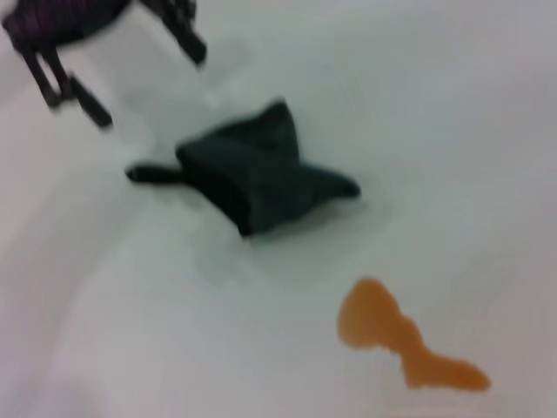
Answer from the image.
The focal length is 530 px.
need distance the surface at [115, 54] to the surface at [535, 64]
14.4 in
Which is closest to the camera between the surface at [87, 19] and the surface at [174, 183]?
the surface at [87, 19]
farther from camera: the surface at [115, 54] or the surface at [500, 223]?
the surface at [115, 54]
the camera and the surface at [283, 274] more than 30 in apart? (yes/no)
no
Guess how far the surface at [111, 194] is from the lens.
15.6 in
